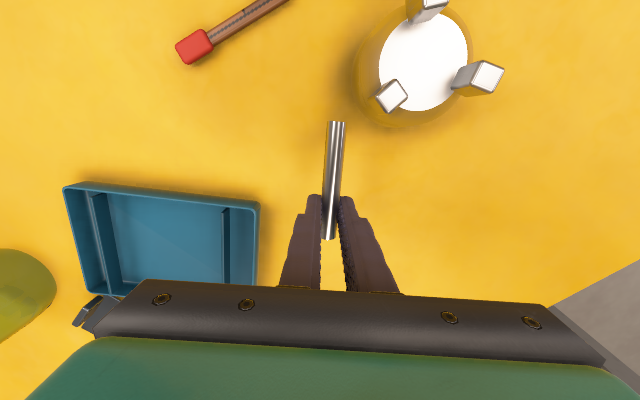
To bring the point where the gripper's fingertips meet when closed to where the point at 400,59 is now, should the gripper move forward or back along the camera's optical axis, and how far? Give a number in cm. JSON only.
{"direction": "back", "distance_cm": 2.2}

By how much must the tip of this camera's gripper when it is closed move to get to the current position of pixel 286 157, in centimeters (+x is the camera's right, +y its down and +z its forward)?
(-4.7, -5.7, 7.3)

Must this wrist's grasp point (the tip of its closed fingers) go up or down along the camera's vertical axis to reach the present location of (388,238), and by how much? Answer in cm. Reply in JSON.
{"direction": "down", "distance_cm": 4.4}

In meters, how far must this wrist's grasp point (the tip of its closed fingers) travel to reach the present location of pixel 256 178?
0.123

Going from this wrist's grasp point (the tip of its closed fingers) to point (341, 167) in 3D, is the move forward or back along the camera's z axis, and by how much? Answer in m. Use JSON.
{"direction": "back", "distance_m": 0.020}

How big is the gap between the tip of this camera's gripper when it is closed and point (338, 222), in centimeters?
2.0

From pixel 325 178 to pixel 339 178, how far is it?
0.036ft

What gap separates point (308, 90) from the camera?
25.7cm

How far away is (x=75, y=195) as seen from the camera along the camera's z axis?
0.930ft

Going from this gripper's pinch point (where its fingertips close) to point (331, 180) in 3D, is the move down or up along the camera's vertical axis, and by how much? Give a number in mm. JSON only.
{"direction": "up", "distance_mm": 22}

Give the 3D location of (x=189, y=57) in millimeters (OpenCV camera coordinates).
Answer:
(-129, -141, 237)

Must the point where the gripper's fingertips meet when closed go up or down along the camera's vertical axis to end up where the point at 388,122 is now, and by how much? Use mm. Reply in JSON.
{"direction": "up", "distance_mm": 79}

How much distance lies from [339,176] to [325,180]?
1.2cm

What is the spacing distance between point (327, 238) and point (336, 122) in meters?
0.095

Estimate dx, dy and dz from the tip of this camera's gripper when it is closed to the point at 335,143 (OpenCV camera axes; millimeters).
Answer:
(3, -49, -30)

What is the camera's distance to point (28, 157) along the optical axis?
0.939 feet

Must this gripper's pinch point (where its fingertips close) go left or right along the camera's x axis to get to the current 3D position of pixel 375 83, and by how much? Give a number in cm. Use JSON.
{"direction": "right", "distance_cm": 3.7}

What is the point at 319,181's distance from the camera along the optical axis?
0.952 ft

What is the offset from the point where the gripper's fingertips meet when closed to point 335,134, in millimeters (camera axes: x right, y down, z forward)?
(3, -55, -32)

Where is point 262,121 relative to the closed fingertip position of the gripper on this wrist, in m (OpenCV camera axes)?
(-0.073, -0.095, 0.060)
